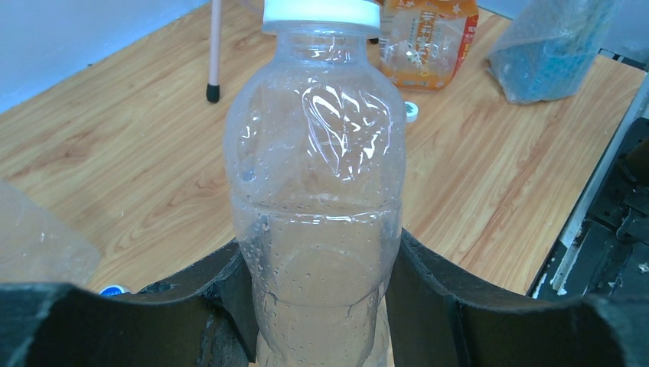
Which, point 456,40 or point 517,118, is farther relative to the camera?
point 517,118

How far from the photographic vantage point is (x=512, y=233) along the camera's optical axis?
377mm

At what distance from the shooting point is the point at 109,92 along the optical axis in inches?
20.16

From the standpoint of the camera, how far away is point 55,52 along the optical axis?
1.700 feet

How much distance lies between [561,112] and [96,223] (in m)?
0.638

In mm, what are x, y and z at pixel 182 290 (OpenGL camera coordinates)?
(-32, -23, -72)

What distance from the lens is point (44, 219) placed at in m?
0.292

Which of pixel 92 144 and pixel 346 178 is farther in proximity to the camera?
pixel 92 144

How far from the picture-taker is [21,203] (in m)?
0.271

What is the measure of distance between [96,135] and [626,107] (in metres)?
0.766

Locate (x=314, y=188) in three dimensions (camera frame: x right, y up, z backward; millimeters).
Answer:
(-3, 0, -74)

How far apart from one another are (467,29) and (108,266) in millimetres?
516

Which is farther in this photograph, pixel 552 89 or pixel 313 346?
pixel 552 89

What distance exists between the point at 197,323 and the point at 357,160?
4.7cm

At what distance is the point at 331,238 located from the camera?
0.077m

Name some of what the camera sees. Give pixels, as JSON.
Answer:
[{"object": "clear bottle", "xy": [317, 176]}]

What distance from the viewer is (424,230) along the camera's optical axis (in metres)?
0.381

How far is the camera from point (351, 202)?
0.076 m
